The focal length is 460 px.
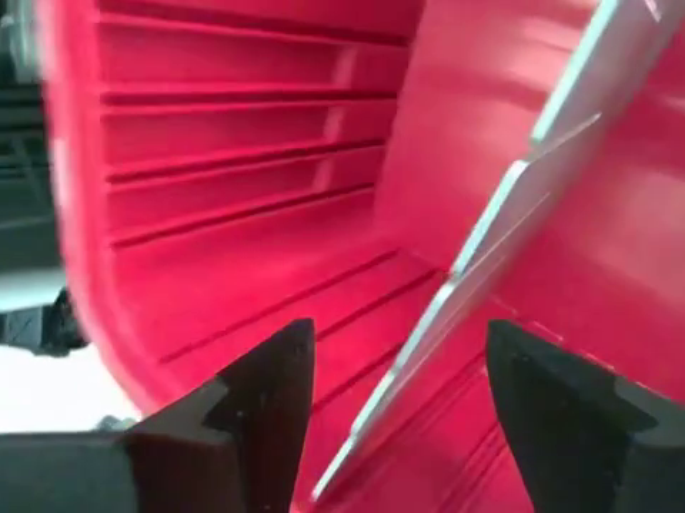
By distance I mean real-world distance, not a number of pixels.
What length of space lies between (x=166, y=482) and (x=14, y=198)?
262.1cm

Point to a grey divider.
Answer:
[494,250]

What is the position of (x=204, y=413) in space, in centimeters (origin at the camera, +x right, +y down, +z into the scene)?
(-1.9, 2.1, 6.3)

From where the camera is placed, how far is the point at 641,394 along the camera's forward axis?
0.067m

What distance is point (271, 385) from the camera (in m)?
0.073

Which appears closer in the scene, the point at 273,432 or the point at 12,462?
the point at 12,462

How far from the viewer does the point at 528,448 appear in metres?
0.083

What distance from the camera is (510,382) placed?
0.090 meters

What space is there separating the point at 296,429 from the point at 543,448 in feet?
0.145

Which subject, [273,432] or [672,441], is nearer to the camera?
[672,441]

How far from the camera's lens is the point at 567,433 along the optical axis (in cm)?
7.0

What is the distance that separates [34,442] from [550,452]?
0.073m

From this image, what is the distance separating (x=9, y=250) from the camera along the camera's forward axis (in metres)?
2.204

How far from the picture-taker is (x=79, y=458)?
0.117 feet

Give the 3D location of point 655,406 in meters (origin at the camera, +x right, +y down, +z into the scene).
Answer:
(0.044, 0.021, 0.063)

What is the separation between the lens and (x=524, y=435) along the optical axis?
84 mm
